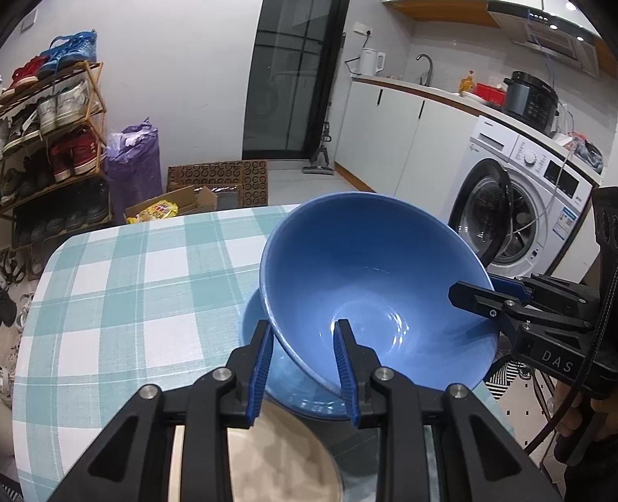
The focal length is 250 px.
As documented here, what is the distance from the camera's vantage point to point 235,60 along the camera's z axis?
2.657 feet

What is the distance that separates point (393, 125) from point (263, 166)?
894 millimetres

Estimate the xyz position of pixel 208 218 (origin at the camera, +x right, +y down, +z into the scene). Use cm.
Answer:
(-20.8, -6.9, 48.7)

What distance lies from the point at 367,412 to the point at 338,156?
215.9cm

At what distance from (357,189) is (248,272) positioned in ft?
5.42

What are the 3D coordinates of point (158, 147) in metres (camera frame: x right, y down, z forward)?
(-0.612, -0.431, 0.826)

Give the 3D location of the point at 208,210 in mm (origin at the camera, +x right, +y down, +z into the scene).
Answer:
(-358, -148, 834)

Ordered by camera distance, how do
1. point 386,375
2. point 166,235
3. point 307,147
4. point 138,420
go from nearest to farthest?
point 138,420 → point 386,375 → point 166,235 → point 307,147

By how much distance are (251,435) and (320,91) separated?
203.9 cm

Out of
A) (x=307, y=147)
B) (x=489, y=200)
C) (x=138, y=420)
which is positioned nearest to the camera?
(x=138, y=420)

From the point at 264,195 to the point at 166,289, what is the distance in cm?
96.4

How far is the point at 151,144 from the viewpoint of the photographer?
0.70 metres

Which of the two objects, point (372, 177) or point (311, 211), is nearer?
point (311, 211)

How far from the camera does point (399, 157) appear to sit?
4.666 ft

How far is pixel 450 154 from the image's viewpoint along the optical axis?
1.08m

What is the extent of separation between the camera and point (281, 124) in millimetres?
1747

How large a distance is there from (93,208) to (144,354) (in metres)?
0.87

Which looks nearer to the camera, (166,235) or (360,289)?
(360,289)

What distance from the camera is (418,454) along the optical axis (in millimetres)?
40

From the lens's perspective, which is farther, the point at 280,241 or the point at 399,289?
the point at 399,289

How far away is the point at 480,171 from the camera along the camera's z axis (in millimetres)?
785

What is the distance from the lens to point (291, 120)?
5.749ft

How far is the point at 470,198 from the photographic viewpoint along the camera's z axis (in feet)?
2.98
